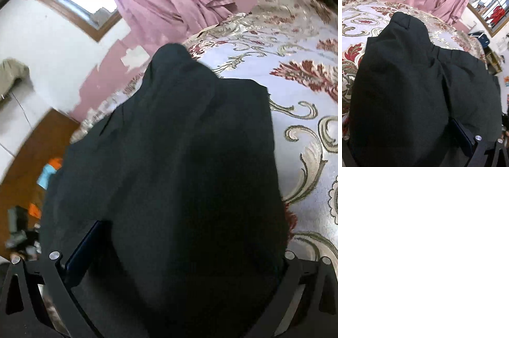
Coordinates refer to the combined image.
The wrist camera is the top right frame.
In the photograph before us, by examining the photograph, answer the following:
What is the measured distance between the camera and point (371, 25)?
0.162 m

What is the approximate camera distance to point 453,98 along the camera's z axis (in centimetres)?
13.6

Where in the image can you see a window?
(494, 11)

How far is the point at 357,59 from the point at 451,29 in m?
1.107

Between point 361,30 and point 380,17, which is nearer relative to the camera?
point 361,30

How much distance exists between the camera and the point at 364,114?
0.232 feet

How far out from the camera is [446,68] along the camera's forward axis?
0.541 ft

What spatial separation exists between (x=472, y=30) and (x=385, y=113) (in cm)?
163.5

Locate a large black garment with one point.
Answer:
[406,81]

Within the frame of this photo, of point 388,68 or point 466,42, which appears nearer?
point 388,68

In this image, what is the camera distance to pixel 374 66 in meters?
0.097

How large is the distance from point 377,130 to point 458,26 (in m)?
1.455

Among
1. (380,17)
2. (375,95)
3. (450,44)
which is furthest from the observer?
(450,44)

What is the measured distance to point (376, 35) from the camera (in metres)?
0.151

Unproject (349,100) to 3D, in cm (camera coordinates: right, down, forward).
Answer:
(-8.8, 1.8, 7.7)

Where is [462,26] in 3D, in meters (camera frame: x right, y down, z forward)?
(0.590, -0.855, 1.099)

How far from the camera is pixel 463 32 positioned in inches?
41.72

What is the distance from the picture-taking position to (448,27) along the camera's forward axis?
84.2cm

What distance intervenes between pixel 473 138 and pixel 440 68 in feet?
0.391
